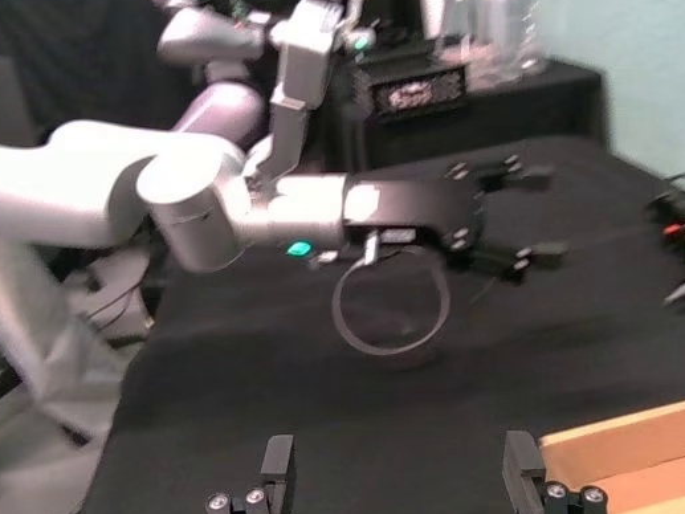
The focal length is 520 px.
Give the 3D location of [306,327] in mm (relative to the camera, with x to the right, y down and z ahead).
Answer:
(-31, 63, 462)

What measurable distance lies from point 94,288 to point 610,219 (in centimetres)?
210.1

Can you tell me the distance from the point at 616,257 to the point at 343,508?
343 millimetres

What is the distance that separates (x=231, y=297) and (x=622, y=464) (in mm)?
373

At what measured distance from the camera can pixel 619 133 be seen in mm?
1147

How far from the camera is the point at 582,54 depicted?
1.225m

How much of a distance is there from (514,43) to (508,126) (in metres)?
0.229

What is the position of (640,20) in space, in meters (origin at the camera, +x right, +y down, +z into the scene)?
(0.586, -0.465, 1.005)

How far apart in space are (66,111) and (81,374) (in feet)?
4.407

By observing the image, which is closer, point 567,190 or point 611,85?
point 567,190

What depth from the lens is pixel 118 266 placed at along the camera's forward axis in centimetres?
232.1

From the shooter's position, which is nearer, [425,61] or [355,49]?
[425,61]

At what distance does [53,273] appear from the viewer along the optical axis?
1.347m

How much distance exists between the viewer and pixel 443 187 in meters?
0.371

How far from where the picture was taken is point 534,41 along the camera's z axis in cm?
124.2

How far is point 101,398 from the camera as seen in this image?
120.4cm

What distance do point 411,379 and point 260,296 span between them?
0.199 meters

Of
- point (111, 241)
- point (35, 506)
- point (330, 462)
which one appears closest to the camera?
point (330, 462)

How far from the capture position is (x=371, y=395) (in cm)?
37.6

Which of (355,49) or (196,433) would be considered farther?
(355,49)

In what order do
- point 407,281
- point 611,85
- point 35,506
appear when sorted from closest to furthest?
point 407,281
point 611,85
point 35,506

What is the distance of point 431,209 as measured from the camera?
359 mm

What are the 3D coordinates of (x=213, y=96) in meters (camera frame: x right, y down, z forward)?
(-0.367, -0.461, 1.514)
